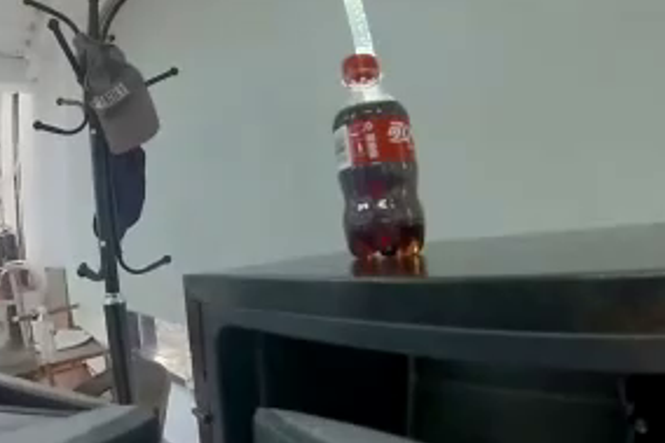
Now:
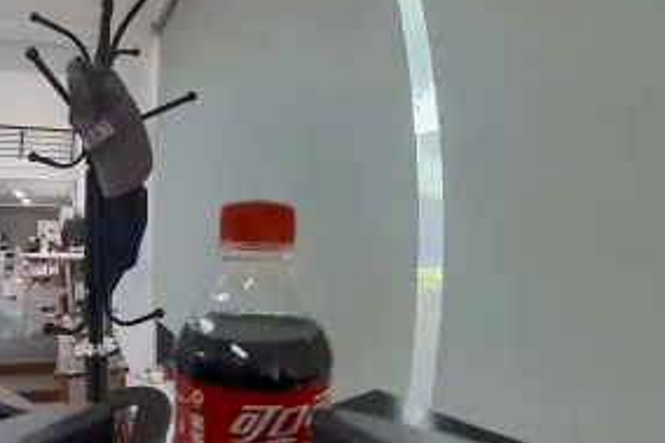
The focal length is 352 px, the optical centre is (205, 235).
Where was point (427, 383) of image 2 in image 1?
hidden
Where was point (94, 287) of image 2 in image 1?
[108, 240]
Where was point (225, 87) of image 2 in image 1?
[180, 74]
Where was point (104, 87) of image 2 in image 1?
[110, 57]
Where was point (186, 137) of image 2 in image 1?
hidden
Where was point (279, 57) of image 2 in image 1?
[235, 42]
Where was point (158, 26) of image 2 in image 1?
hidden
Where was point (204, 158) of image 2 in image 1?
[162, 141]
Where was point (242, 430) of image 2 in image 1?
[392, 134]
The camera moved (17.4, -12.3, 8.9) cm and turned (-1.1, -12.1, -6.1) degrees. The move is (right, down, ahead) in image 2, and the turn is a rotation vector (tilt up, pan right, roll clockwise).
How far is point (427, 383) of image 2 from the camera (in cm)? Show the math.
Match in image 1: hidden, so can't triangulate
Estimated depth ≈ 49.3 cm
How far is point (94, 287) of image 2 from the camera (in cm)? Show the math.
Match in image 1: (108, 240)
Lens distortion: small
With the camera's turn undone = (108, 240) rotated by (1.1, 12.1, 6.1) degrees = (185, 227)
Shift in x = 185 - 94 = 91 px
Pixels from centre = 185 - 205 = -20 px
Depth = (focal length × move right - pixels from centre × move ahead) / shift = (352 × 17.4 - (-20) × 8.9) / 91 = (6124.8 - (-178)) / 91 = 6302.8 / 91 = 69.3 cm
